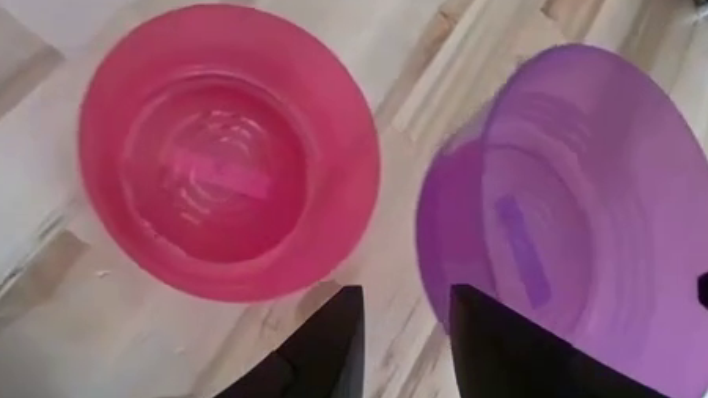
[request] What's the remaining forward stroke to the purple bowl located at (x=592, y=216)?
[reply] Estimated 91 mm.
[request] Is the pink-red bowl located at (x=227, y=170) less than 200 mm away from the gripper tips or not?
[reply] yes
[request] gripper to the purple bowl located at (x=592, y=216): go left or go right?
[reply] I'm going with right.
